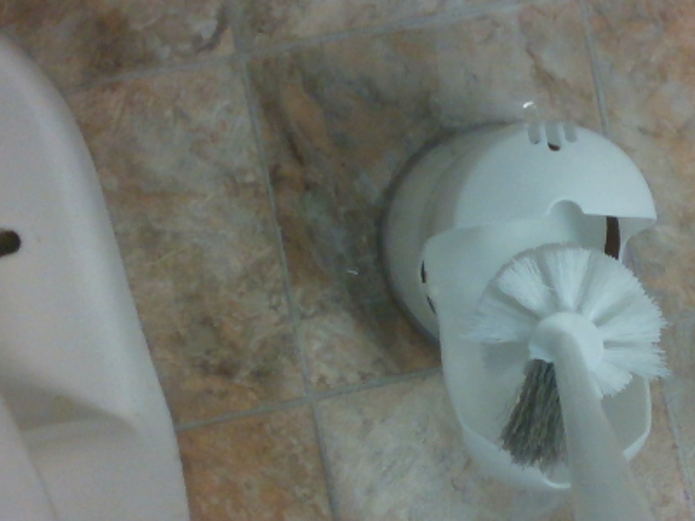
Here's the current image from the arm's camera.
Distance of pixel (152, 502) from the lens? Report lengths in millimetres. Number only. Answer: 554
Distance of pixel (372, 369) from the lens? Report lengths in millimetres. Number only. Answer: 590
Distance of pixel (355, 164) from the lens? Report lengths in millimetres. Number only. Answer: 593
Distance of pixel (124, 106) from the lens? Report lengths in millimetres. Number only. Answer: 598
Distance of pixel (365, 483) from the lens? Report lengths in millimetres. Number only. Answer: 586
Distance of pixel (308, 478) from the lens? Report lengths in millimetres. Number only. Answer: 587
